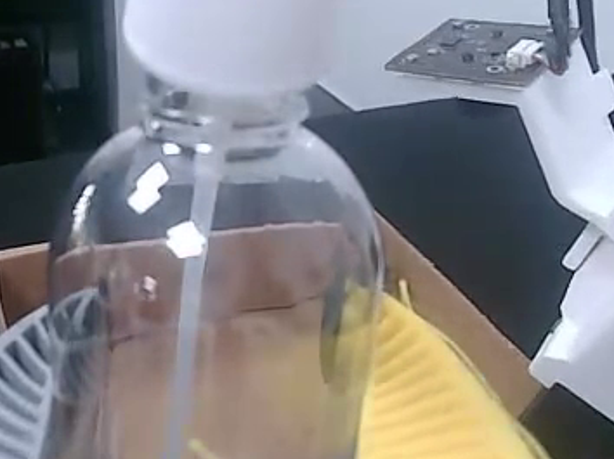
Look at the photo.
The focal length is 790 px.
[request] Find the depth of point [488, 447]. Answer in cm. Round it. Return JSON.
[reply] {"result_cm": 10}
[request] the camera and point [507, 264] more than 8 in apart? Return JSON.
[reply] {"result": true}
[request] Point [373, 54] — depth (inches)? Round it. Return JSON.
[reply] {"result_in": 51}
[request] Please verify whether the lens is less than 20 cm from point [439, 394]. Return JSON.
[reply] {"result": true}
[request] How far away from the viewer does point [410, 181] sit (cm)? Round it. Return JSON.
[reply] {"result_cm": 49}
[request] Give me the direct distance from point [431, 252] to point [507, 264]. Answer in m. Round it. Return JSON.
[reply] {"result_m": 0.04}
